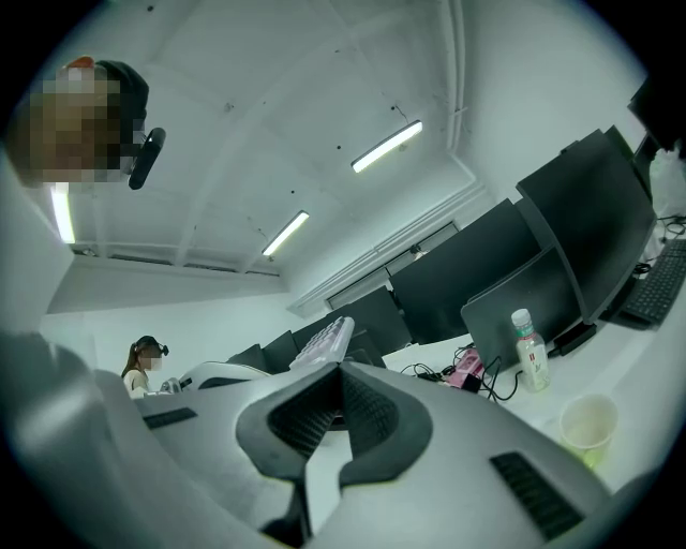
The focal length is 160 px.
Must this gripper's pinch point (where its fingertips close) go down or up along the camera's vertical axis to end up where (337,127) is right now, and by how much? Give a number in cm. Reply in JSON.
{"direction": "up", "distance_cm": 222.4}

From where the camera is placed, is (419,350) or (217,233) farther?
(217,233)

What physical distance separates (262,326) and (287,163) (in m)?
3.080

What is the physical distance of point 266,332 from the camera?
314.6 centimetres

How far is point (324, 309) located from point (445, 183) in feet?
12.804

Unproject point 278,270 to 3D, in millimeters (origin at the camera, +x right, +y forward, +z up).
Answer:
(-1824, 4411, 210)

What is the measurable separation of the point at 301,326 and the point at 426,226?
3.694 meters

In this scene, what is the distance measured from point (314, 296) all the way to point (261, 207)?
7.521ft

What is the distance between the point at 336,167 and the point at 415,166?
5.559ft

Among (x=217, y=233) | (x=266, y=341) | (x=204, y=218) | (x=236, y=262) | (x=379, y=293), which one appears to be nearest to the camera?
(x=379, y=293)

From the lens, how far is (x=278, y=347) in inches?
36.87

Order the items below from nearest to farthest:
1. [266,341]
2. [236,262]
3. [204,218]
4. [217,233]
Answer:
[204,218] < [217,233] < [266,341] < [236,262]

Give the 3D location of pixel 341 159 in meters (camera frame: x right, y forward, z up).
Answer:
(-0.019, 2.350, 1.984)

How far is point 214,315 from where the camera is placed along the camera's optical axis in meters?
2.478

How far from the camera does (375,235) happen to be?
320.8 centimetres

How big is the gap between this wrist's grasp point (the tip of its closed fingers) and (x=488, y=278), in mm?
646

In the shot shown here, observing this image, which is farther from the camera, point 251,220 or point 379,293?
point 251,220

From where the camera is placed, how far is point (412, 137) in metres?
2.264

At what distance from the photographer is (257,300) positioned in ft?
11.321

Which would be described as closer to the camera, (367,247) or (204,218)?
(204,218)

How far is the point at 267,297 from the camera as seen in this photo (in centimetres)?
373.2

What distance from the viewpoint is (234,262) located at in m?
3.412

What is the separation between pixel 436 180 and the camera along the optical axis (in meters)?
2.638

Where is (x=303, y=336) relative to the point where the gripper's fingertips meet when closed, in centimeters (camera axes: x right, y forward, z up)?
(-18.8, 67.5, -24.0)

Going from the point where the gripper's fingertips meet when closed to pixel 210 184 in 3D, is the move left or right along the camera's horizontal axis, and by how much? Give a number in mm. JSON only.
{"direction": "left", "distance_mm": 1767}

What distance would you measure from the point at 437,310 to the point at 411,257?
300.4 centimetres

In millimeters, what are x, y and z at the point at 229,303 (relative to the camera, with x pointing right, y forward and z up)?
(-2264, 2865, -519)
